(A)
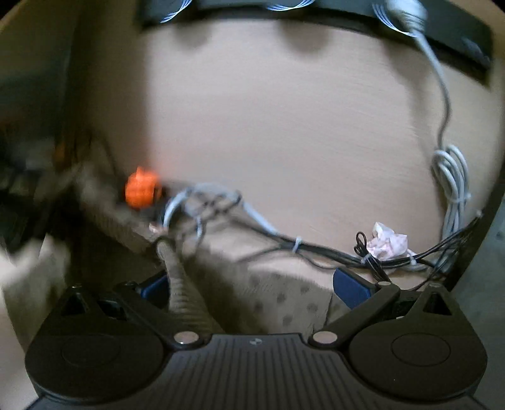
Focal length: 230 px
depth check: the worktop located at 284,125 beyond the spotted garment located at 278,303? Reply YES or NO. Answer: YES
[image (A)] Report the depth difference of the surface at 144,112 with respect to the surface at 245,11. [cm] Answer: 10.1
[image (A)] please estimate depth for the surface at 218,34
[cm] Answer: 23.0
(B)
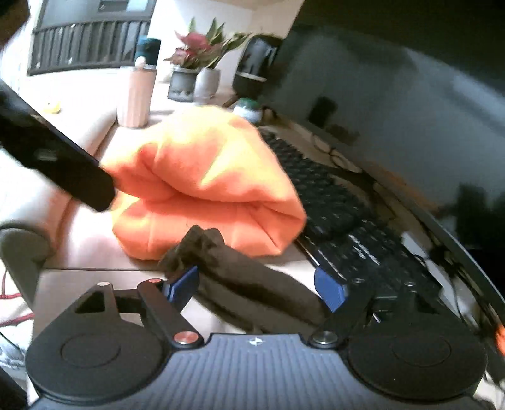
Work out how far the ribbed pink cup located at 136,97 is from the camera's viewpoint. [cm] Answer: 40.6
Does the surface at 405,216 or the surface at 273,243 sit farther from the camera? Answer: surface at 405,216
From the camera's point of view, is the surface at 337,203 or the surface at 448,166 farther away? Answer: surface at 337,203
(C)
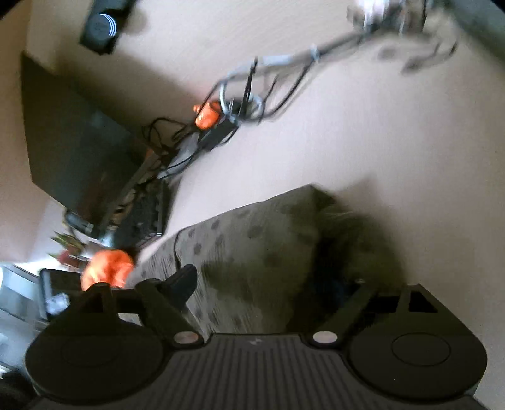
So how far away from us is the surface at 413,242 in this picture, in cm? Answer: 13.0
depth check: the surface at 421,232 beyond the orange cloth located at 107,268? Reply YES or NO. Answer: NO
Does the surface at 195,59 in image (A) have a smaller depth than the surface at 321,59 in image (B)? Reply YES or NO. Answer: YES
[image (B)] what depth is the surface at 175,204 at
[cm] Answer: 20.1
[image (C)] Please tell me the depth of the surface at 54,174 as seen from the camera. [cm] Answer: 53.9
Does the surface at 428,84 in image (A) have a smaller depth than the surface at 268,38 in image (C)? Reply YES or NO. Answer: YES
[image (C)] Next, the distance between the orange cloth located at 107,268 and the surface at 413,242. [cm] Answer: 60.1
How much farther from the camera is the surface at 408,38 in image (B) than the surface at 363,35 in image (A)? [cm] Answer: 4.3
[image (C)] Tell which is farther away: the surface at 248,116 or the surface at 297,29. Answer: surface at 248,116
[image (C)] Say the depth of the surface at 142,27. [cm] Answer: 27.8
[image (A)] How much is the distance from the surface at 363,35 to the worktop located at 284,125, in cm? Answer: 14.7
